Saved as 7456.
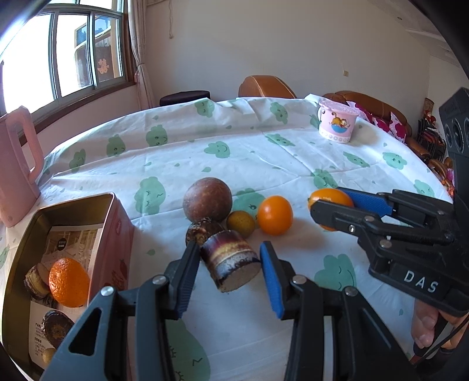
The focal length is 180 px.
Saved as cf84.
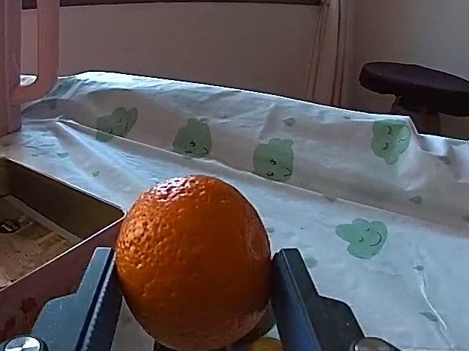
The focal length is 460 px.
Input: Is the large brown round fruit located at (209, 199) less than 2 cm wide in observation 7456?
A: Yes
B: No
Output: B: No
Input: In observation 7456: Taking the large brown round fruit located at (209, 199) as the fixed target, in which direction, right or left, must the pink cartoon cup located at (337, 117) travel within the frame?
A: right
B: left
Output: B: left
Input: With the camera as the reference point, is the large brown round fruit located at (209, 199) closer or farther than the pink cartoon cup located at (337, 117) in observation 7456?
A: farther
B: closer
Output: B: closer
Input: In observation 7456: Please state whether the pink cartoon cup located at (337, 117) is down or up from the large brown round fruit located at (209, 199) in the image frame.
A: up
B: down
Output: A: up
